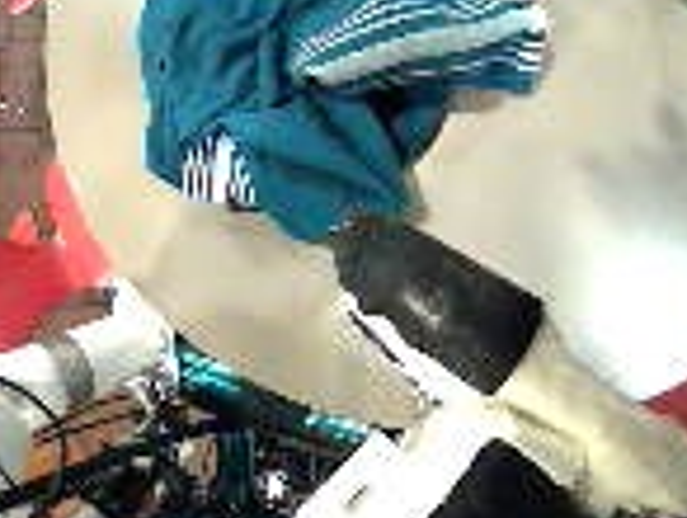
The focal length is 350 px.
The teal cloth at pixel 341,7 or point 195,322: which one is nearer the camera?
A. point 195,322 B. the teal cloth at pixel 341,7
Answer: B.
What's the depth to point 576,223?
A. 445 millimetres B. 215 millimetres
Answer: B.
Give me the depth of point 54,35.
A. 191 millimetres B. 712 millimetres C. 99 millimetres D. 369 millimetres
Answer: D.
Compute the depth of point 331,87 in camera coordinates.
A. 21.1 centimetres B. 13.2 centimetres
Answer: A.
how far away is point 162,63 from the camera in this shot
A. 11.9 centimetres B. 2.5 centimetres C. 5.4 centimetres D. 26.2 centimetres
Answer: D.
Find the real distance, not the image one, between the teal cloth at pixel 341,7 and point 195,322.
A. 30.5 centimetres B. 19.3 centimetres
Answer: A.
